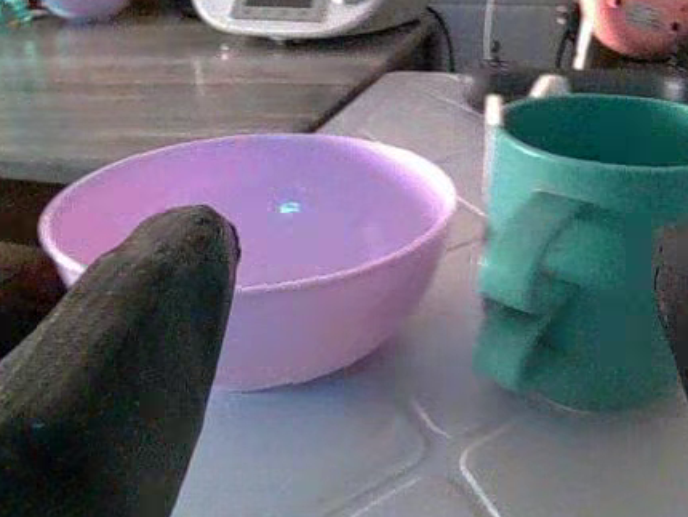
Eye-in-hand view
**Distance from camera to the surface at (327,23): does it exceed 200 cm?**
nope

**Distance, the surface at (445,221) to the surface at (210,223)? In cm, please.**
The direct distance between the surface at (445,221) and the surface at (210,223) works out to 12.6 cm.

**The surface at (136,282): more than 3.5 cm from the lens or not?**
yep

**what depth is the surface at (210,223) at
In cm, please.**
From the lens, the surface at (210,223) is about 9.5 cm away.

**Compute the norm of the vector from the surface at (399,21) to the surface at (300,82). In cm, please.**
A straight line from the surface at (399,21) to the surface at (300,82) would be 26.4 cm long.

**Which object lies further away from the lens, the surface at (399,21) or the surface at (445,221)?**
Of the surface at (399,21) and the surface at (445,221), the one farther from the camera is the surface at (399,21).

